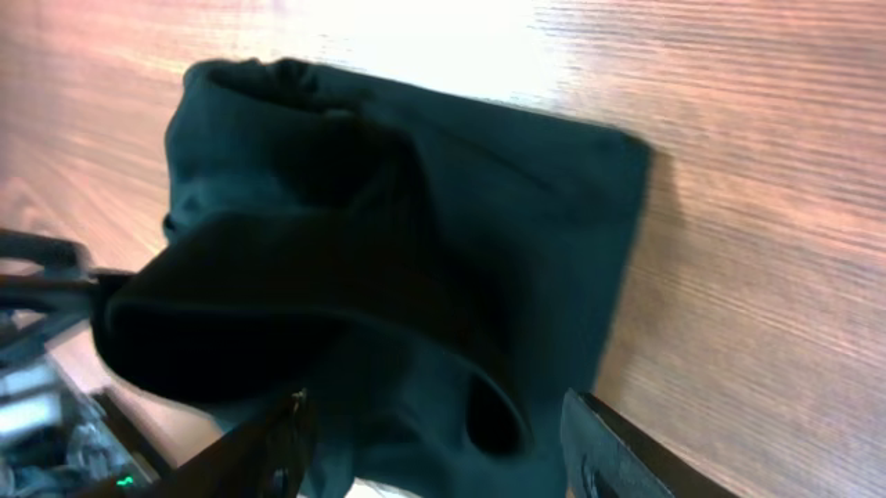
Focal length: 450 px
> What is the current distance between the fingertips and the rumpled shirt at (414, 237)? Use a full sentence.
The straight-line distance between the gripper tips and the rumpled shirt at (414, 237) is 10.9 cm.
